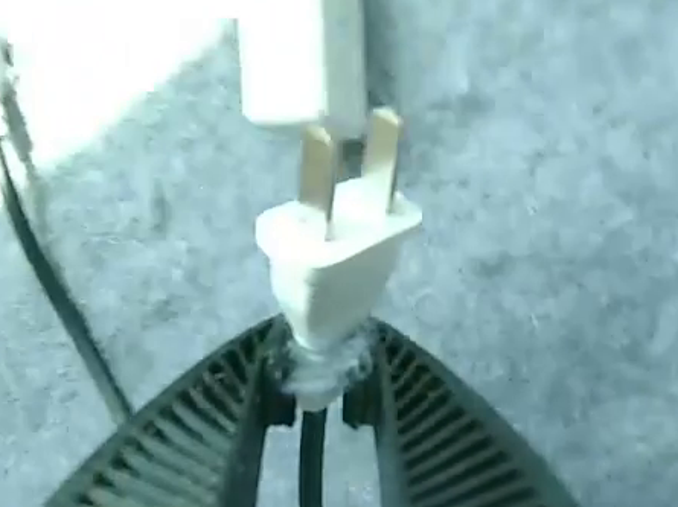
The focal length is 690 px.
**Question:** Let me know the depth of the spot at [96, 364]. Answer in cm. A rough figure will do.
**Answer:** 23

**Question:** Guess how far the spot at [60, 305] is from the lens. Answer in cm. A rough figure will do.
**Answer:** 24

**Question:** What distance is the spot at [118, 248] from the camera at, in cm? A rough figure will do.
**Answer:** 22

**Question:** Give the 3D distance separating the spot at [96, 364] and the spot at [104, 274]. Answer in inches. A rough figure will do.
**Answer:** 1

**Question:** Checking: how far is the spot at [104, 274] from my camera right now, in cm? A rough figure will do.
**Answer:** 23

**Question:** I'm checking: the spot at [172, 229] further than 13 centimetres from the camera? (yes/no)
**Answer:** Yes.

